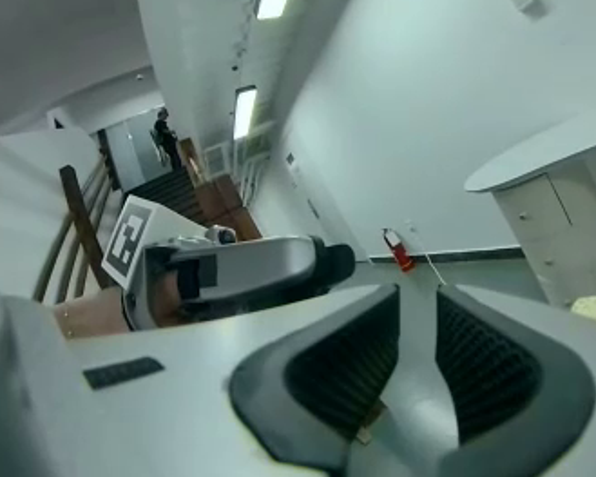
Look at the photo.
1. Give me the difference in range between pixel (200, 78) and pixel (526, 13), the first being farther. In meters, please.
1.84
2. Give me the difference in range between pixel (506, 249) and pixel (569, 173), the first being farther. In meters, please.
0.84
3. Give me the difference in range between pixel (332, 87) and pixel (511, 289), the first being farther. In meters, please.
0.82
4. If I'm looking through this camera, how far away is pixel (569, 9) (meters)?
0.42
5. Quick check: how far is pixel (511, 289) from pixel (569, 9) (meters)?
1.42
